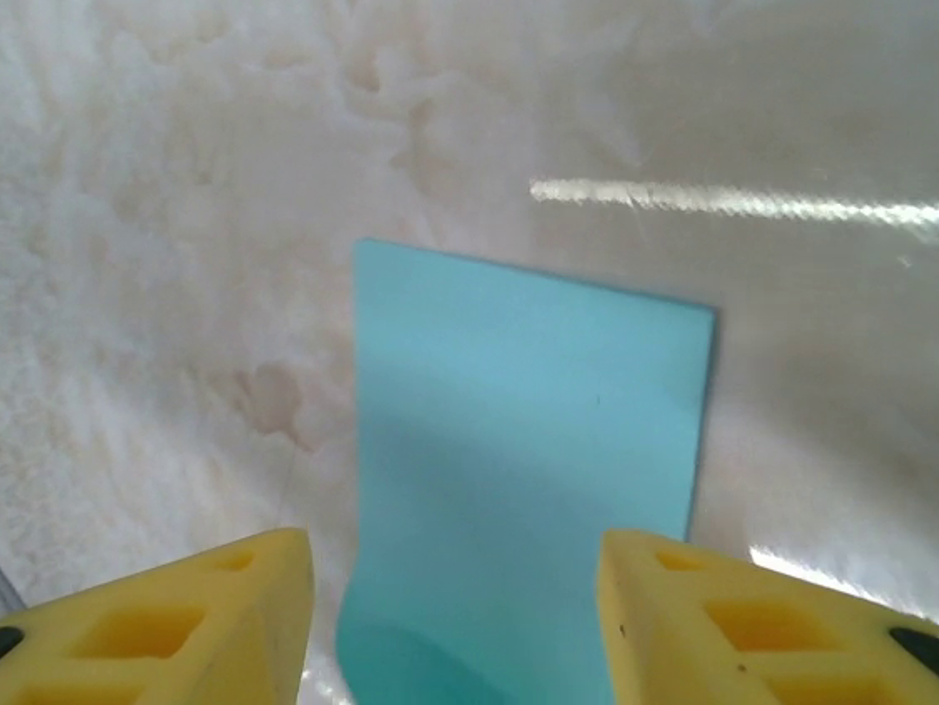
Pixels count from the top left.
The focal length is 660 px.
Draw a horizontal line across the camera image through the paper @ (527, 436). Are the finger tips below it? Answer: yes
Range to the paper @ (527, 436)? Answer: 145 mm
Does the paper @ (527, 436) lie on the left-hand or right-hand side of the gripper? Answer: right
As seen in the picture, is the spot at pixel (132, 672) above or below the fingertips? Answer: below
